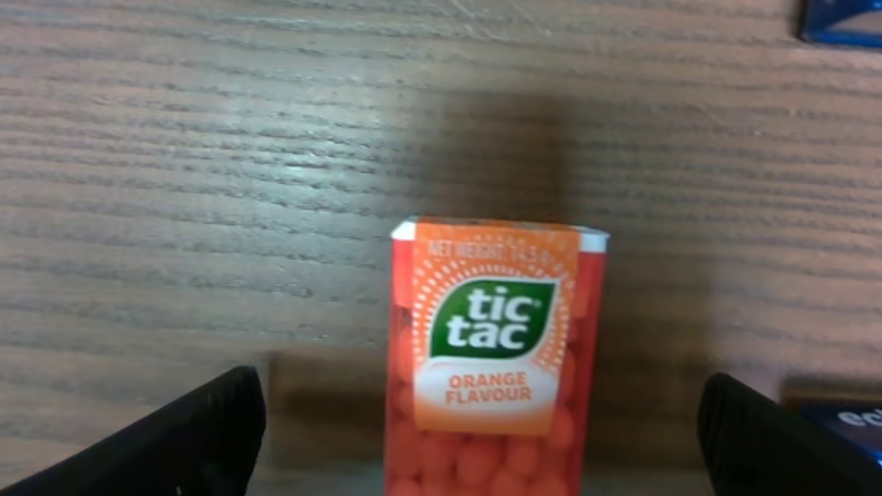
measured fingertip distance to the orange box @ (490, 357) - 2.5 cm
